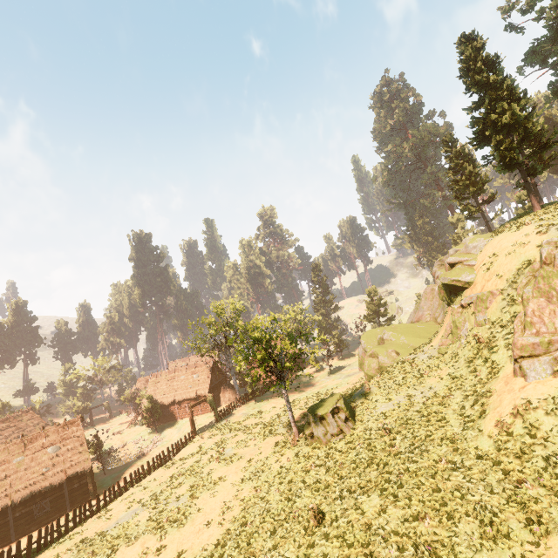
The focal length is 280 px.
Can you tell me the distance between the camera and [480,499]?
1007 centimetres

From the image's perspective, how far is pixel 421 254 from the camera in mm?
76500

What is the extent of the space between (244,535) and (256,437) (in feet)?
42.0

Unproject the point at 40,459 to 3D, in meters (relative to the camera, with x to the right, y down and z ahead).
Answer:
(-24.40, 18.42, 28.55)

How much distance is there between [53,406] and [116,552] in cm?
7755

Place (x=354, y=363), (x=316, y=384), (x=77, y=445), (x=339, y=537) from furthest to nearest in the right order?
(x=354, y=363)
(x=316, y=384)
(x=77, y=445)
(x=339, y=537)

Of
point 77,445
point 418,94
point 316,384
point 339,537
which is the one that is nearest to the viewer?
point 339,537

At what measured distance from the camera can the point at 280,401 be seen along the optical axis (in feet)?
127

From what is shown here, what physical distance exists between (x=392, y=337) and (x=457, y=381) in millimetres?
14872

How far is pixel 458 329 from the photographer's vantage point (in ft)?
69.5

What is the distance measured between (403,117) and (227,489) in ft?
300

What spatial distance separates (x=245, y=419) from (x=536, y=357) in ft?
97.2

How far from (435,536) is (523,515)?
284cm

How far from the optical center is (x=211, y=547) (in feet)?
49.6

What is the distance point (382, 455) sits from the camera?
1536 cm

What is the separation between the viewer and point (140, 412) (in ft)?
160

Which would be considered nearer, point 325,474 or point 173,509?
point 325,474

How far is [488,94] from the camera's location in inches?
870

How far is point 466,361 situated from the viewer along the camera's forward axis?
1833 cm

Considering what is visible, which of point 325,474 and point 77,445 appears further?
point 77,445

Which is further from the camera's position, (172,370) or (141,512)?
(172,370)

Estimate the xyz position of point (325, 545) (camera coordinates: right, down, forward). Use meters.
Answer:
(1.94, 11.06, 11.59)

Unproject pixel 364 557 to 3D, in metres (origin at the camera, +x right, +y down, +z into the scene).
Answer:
(3.15, 10.21, 10.23)
